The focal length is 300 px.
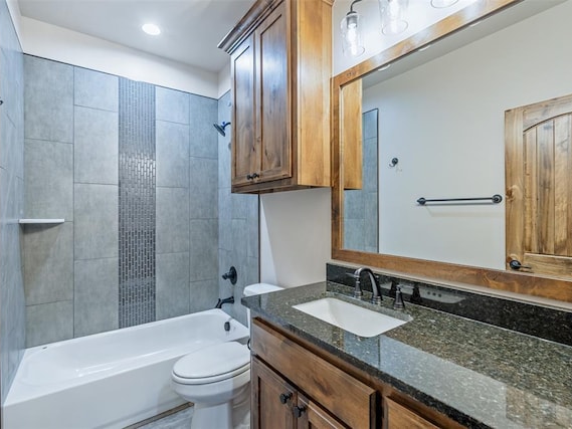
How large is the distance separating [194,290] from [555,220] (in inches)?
104

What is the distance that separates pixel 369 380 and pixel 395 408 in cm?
9

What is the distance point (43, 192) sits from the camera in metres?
2.13

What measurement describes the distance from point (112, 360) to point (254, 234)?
59.4 inches

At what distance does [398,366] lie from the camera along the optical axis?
0.71 meters

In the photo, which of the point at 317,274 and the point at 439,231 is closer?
the point at 439,231

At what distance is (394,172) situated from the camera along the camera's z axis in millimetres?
1372

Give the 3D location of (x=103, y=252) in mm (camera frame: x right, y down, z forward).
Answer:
(-1476, 308, 2358)

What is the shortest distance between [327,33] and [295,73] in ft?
1.12

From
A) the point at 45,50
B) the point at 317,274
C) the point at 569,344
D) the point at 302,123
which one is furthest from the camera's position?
the point at 45,50

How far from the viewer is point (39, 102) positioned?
2120 millimetres

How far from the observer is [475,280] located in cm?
103

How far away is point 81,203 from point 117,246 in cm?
43

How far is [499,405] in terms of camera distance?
1.85ft

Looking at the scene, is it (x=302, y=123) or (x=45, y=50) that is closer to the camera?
(x=302, y=123)

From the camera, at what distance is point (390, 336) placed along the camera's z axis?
894mm

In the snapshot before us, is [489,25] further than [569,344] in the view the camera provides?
Yes

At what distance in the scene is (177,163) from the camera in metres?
2.70

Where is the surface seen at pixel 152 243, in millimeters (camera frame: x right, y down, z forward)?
(-1176, 256, 2576)

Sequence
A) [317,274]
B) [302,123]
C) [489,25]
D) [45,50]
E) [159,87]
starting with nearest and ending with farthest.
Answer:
[489,25] < [302,123] < [317,274] < [45,50] < [159,87]

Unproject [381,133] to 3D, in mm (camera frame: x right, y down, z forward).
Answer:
(457, -390, 1422)

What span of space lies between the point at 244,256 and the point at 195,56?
1.82 m

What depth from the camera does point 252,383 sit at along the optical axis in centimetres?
122
